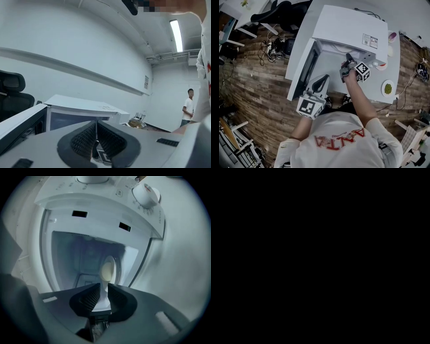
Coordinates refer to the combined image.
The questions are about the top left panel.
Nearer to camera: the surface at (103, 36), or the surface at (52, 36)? The surface at (52, 36)
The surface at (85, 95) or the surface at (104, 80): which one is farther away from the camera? The surface at (104, 80)
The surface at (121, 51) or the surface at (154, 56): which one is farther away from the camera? The surface at (154, 56)
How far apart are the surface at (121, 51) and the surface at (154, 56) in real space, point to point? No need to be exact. 175 centimetres
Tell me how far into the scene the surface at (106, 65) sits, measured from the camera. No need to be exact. 151 centimetres
